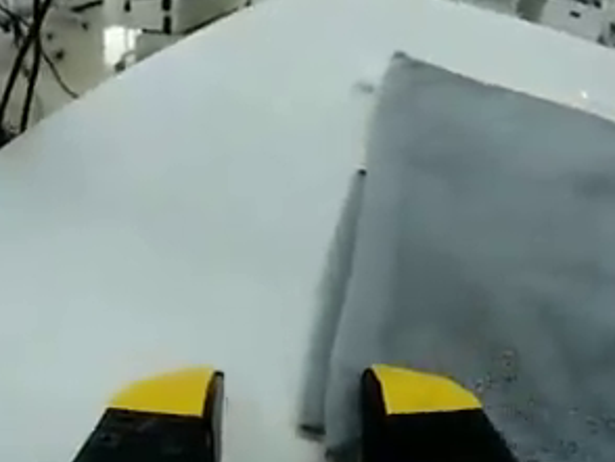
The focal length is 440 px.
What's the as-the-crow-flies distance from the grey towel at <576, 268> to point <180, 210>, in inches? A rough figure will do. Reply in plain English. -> The grey towel at <576, 268> and point <180, 210> sit about 8 inches from each other.
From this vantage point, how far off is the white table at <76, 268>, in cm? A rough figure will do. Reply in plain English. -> The camera is separated from the white table at <76, 268> by 16 centimetres.
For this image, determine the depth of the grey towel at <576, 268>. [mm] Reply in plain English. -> From where the picture was taken, the grey towel at <576, 268> is about 190 millimetres away.
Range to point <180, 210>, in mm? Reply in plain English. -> From where the picture was taken, point <180, 210> is about 199 millimetres away.
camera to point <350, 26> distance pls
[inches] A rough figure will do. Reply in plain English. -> In camera coordinates, point <350, 26> has a depth of 21 inches.
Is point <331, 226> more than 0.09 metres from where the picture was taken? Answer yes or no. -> Yes
